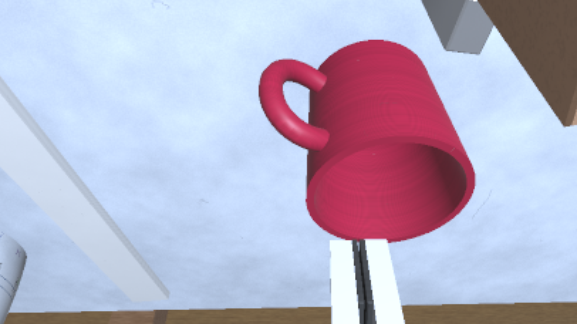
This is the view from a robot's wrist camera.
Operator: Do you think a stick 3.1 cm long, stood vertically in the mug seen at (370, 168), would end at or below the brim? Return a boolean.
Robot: true
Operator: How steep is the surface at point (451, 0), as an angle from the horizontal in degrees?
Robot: 90°
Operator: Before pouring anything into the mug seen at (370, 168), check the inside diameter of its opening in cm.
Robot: 6.5 cm
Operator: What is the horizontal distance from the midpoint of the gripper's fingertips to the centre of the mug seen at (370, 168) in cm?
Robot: 2.3 cm
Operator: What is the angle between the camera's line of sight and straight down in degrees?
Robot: 46°
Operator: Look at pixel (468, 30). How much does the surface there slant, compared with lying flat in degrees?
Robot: 0°
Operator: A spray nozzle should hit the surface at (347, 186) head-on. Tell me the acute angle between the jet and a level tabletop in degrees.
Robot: 2°
